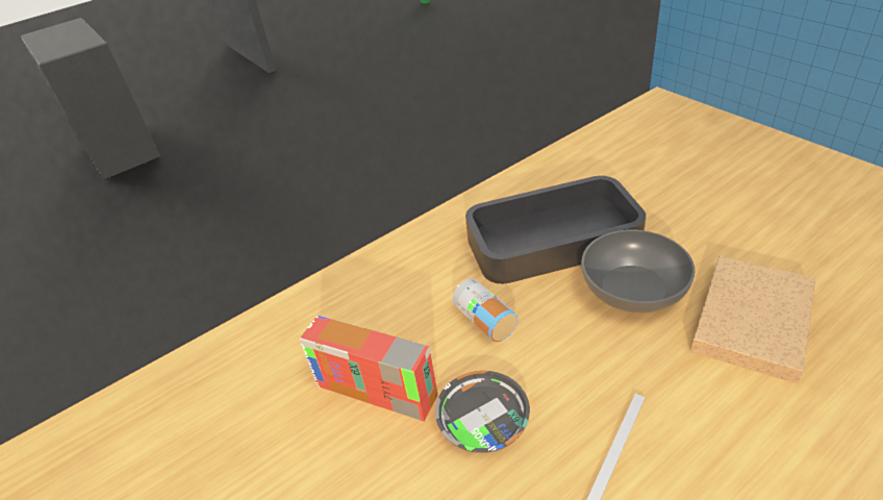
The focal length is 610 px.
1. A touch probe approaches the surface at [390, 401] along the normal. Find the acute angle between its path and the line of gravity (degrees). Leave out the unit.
90
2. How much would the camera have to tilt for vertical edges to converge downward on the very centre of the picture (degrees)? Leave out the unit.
49
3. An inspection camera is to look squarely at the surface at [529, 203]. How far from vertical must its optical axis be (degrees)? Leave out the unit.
90
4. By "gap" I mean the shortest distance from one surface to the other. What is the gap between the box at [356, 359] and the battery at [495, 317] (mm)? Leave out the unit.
70
